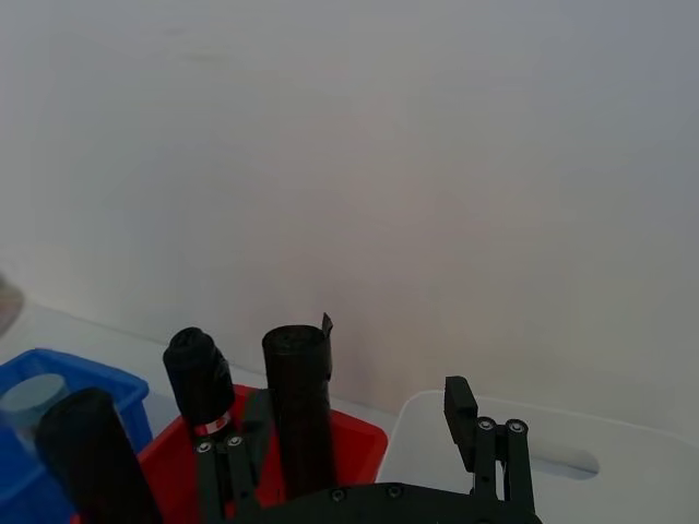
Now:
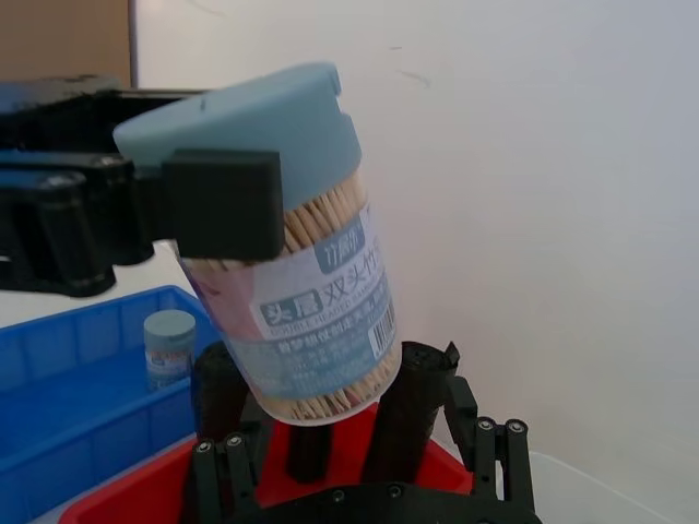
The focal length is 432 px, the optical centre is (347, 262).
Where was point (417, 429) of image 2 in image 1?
[316, 410]
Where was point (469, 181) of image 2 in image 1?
[300, 149]
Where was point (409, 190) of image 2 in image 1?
[248, 174]
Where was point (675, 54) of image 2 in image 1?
out of view
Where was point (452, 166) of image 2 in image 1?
[280, 138]
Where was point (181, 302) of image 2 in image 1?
[49, 364]
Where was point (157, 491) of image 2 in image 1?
out of view
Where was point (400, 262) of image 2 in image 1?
[265, 249]
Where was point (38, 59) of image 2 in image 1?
out of view
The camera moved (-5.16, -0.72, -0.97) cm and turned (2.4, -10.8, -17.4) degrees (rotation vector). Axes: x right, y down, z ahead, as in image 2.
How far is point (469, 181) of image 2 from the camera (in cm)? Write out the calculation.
Match in image 1: (300, 149)
Lens distortion: small
Corrected for the turn = (300, 149) rotated by (-2.4, 10.8, 17.4) degrees = (414, 171)
Disparity in x = 414 - 469 = -55 px
Pixels from centre = 414 - 347 = 67 px
Depth = (focal length * move right - pixels from centre * move ahead) / disparity = (432 * (-5.16) - 67 * (-0.97)) / (-55) = (-2229.12 - (-64.99)) / (-55) = -2164.13 / (-55) = 39.3 cm
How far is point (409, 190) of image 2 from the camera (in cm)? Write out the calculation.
Match in image 1: (248, 174)
Lens distortion: small
Corrected for the turn = (248, 174) rotated by (-2.4, 10.8, 17.4) degrees = (357, 181)
Disparity in x = 357 - 409 = -52 px
Pixels from centre = 357 - 347 = 10 px
Depth = (focal length * move right - pixels from centre * move ahead) / disparity = (432 * (-5.16) - 10 * (-0.97)) / (-52) = (-2229.12 - (-9.7)) / (-52) = -2219.42 / (-52) = 42.7 cm
